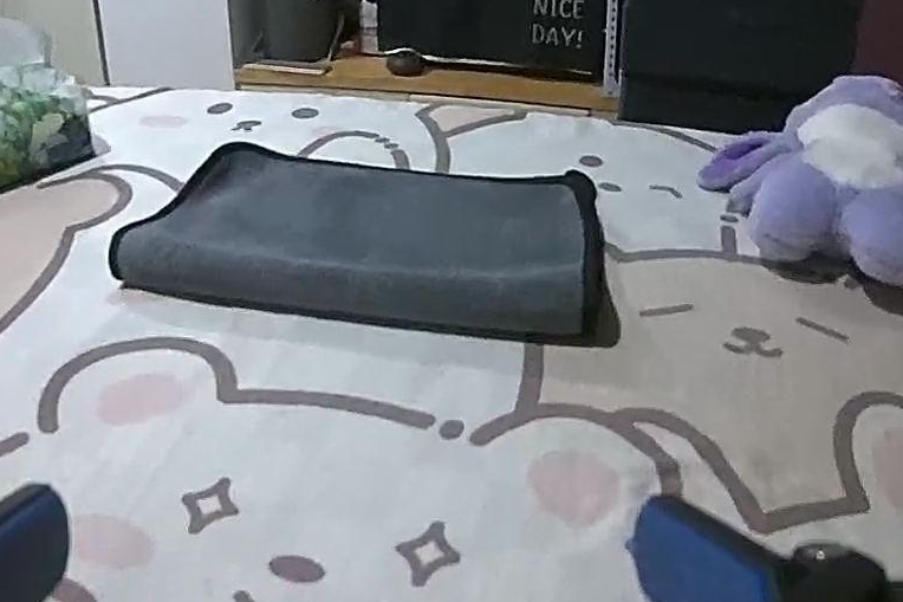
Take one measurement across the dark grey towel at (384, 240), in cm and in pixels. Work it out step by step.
Real size ~ 29.8 cm
Edges: (145, 220), (602, 260)
Size in pixels = sqrt((602 - 145)**2 + (260 - 220)**2) = 459 px
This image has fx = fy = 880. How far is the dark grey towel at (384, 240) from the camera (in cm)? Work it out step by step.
Distance = focal length * real size / size in pixels = 880 * 29.8 / 459 = 57.1 cm
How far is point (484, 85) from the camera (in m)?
2.247
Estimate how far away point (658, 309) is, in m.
0.503
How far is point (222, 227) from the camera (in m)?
0.577
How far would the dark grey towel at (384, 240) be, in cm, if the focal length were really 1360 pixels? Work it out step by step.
Distance = focal length * real size / size in pixels = 1360 * 29.8 / 459 = 88.3 cm
